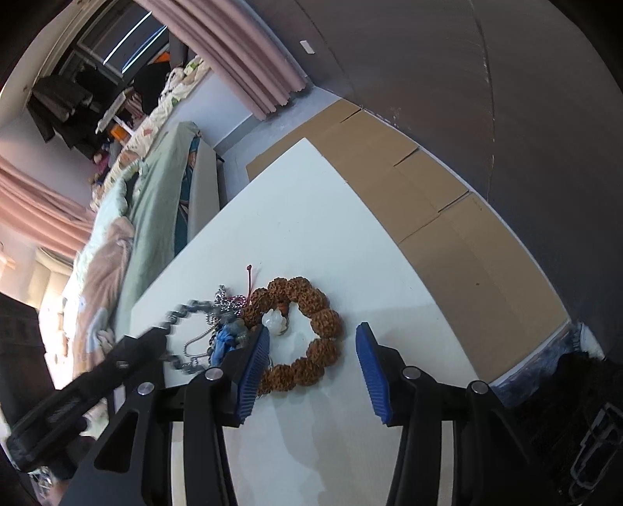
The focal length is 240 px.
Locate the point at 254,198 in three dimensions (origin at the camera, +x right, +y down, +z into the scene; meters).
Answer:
(-0.067, -0.081, 0.269)

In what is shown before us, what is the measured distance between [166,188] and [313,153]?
2.451ft

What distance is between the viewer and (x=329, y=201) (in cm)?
20.1

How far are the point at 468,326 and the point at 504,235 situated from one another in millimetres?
260

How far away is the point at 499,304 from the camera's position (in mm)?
430

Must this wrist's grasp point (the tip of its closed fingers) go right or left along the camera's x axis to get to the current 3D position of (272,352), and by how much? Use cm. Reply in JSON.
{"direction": "left", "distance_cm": 3.1}

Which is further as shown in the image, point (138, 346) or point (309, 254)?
point (309, 254)

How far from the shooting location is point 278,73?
45.35 inches

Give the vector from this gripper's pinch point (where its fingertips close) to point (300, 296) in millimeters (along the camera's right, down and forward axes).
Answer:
(-8, -16, 35)

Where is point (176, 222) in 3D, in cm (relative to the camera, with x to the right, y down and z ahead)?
(-45.4, -15.1, 70.6)

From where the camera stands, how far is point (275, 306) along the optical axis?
7.10 inches

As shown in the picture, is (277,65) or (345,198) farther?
(277,65)

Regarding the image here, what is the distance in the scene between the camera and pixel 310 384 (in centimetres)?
13.9

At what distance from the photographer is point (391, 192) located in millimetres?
707

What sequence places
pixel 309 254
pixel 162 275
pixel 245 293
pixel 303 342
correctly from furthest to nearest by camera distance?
pixel 162 275 > pixel 245 293 > pixel 309 254 > pixel 303 342

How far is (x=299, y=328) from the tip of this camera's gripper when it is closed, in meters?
0.044

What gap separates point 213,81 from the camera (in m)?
1.128

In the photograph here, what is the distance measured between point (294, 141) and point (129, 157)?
1273mm

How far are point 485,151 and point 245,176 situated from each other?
1165mm

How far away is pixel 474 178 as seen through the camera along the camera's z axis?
1.717ft

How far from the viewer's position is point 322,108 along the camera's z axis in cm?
114.7

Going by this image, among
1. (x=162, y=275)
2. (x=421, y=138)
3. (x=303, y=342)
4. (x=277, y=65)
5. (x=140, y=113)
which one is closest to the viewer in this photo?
(x=303, y=342)

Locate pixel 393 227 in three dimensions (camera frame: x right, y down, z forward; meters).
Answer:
(0.236, -0.115, 0.659)

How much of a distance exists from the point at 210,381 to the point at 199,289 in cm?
21.7

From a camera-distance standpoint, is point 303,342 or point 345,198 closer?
point 303,342

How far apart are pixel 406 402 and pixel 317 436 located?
9.5 centimetres

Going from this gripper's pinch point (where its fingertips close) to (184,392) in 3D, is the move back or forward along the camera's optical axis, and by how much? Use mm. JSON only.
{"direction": "back", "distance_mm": 62}
